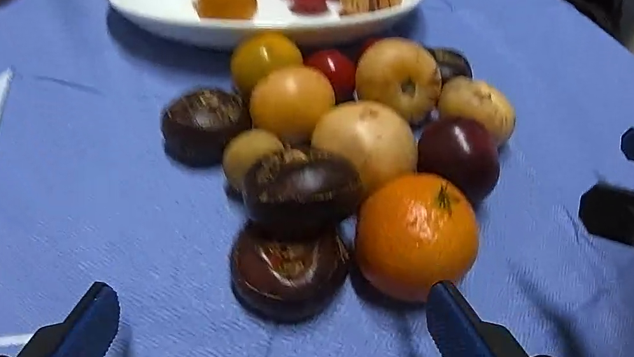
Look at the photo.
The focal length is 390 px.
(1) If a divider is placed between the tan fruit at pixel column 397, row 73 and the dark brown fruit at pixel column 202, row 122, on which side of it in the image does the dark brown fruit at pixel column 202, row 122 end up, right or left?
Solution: Left
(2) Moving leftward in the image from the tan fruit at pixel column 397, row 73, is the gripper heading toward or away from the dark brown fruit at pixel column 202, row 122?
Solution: Toward
